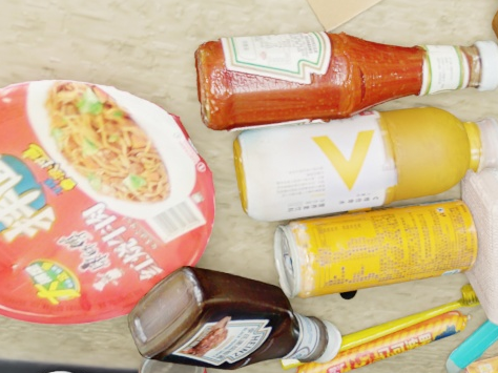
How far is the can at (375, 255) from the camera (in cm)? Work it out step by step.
Opposite edges: (275, 264), (478, 237)
Real size ≈ 15.3 cm
Size in pixels = √((478 − 275)² + (264 − 237)²) = 205 px
Focal length ≈ 960 px
Distance = focal length × real size ÷ size in pixels = 960 × 15.3 ÷ 205 = 71.6 cm
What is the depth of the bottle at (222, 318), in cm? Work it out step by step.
Opposite edges: (132, 309), (341, 337)
Real size ≈ 15.9 cm
Size in pixels = √((341 − 132)² + (337 − 309)²) = 211 px
Distance = focal length × real size ÷ size in pixels = 960 × 15.9 ÷ 211 = 72.3 cm
